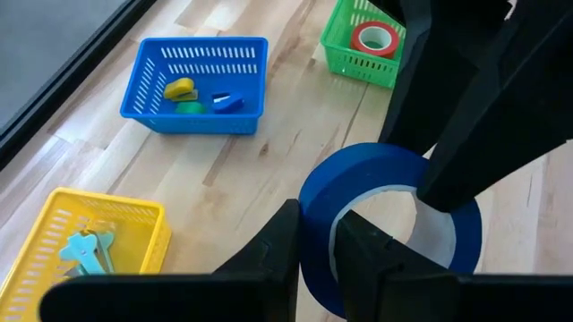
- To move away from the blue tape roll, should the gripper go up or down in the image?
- down
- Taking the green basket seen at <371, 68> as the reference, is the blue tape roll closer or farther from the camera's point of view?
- closer
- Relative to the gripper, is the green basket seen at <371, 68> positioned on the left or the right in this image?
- right
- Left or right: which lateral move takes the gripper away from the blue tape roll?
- left
